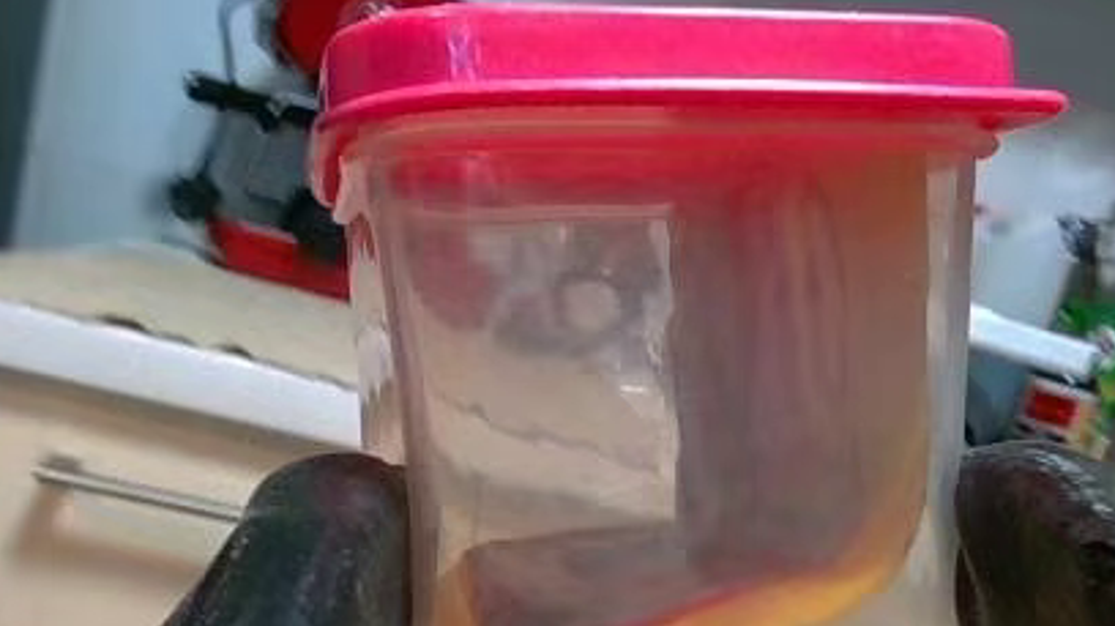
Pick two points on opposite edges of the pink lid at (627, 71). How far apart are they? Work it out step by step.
True size ≈ 5.7 cm
Edge pixels: (321, 89), (1006, 49)
Size in pixels = √((1006 − 321)² + (89 − 49)²) = 686 px
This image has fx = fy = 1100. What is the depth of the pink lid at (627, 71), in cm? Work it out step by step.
Depth = focal length × true size ÷ size in pixels = 1100 × 5.7 ÷ 686 = 9.1 cm
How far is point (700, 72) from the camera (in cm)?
8.7
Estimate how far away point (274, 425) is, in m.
0.639
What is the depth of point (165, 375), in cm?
63.2
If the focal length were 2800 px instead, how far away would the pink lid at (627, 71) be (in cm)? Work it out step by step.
Depth = focal length × true size ÷ size in pixels = 2800 × 5.7 ÷ 686 = 23.3 cm
